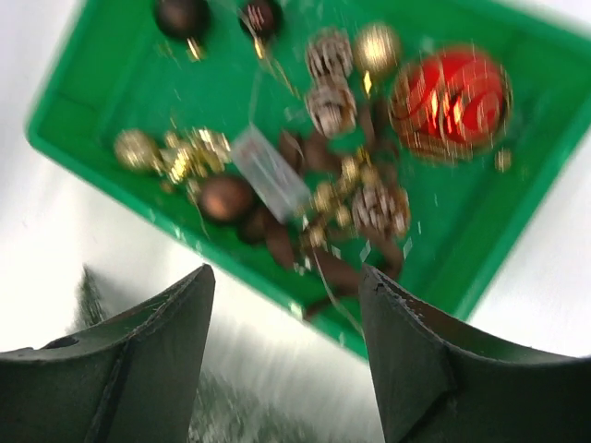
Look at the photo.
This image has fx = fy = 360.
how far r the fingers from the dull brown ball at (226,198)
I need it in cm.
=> 14.7cm
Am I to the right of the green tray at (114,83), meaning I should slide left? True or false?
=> true
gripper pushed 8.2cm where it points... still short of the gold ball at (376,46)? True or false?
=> true
